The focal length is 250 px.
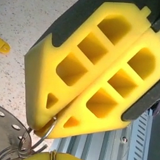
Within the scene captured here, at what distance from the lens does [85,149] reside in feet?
1.192

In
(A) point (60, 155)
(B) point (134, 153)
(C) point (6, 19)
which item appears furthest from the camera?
(B) point (134, 153)

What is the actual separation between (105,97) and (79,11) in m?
0.037

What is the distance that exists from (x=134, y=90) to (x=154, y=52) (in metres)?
0.017

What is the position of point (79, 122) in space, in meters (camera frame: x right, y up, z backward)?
(0.000, -0.018, -0.102)

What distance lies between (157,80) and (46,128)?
49mm

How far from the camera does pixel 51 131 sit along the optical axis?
0.100 metres

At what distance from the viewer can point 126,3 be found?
0.097 m

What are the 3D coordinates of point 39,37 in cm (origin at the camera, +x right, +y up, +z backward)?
(-7.0, 7.2, -41.3)

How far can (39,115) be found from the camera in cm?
9.8

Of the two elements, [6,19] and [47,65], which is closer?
[47,65]

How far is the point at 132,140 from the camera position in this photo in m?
0.428

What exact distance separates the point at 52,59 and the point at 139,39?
35mm

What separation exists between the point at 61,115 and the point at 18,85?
256mm

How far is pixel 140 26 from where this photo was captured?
99mm

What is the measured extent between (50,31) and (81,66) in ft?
0.061

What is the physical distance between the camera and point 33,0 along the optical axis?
447mm

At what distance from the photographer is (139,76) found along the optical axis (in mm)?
107

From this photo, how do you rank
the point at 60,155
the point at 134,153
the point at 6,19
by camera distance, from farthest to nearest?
the point at 134,153, the point at 6,19, the point at 60,155

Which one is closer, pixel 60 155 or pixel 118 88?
pixel 60 155

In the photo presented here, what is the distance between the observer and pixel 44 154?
8.7cm

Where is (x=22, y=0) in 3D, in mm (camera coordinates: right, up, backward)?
(-102, 141, -430)
